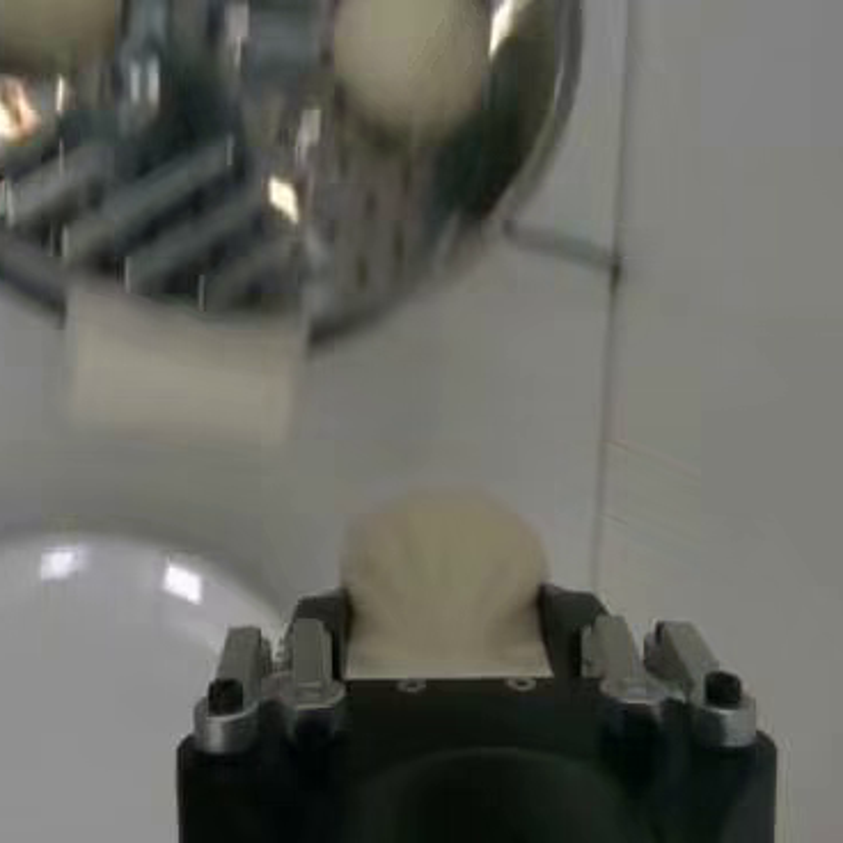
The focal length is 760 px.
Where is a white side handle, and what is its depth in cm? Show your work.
Pixel: (184, 367)
Edges: (64, 350), (297, 389)
Size in the image = √((297 - 64)² + (389 - 350)²) = 236 px
True size ≈ 8.3 cm
Depth = focal length · true size / size in the image = 760 · 8.3 / 236 = 26.7 cm
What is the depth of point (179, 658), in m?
0.444
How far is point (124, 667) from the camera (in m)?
0.433
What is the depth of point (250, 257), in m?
0.333
